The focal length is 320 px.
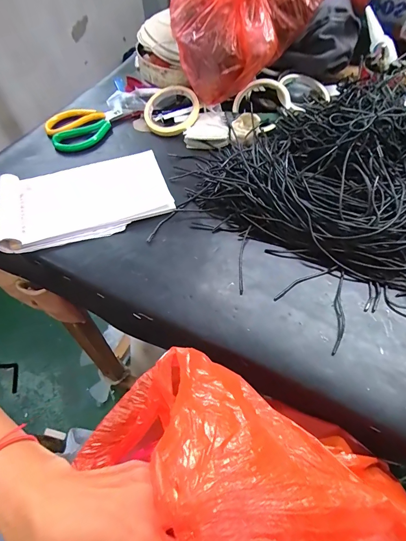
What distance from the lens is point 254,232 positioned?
404 millimetres

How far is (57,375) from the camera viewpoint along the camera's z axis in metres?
1.02

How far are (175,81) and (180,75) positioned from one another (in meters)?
0.01

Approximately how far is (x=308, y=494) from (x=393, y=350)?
0.18 metres

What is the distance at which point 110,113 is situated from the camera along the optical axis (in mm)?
549

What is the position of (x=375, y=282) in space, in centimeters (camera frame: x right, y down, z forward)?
(20.0, 1.3, 36.8)

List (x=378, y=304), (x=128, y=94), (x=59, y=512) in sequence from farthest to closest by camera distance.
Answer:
(x=128, y=94), (x=378, y=304), (x=59, y=512)

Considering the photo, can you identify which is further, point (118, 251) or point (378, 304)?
point (118, 251)

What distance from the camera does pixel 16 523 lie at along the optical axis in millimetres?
189

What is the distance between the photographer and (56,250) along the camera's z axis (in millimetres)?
404

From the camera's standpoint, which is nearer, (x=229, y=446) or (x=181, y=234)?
(x=229, y=446)

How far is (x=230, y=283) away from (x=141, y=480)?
0.21 metres

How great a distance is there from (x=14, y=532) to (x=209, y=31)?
584 mm

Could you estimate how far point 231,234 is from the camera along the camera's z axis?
0.41 metres

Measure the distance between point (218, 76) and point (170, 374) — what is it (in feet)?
1.52

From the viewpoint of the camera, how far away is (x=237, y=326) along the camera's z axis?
0.34 m

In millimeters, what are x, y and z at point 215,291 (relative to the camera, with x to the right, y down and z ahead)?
(15, 24, 363)

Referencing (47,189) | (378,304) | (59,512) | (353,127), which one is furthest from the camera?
(47,189)

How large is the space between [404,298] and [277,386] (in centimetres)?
18.0

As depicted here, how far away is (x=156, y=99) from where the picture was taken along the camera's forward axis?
54.4 centimetres

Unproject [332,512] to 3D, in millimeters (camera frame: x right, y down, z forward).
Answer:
(88, 164, 215)

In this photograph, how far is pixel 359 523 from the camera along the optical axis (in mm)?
232

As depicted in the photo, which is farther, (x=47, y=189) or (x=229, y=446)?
(x=47, y=189)
